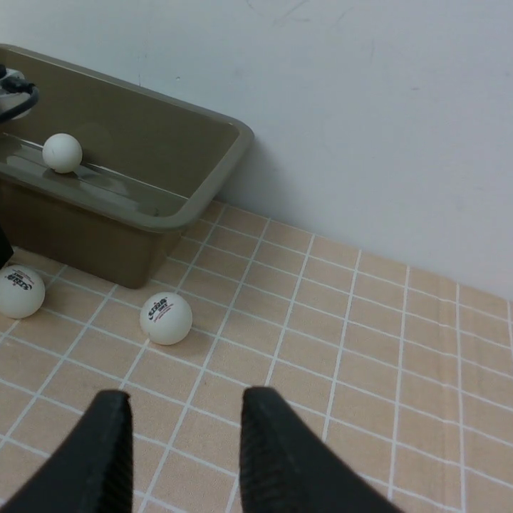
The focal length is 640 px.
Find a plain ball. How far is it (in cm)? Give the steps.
Location: (63, 154)
Edge pixels: (45, 141), (79, 164)
Span in the image = sqrt((79 - 45)^2 + (164 - 141)^2) = 41 px
Actual span ≈ 4.0 cm
Distance from the camera = focal length * actual span / span in the image = 640 * 4.0 / 41 = 62.4 cm
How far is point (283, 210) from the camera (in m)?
0.675
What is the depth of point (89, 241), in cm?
51.5
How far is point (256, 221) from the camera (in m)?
0.667
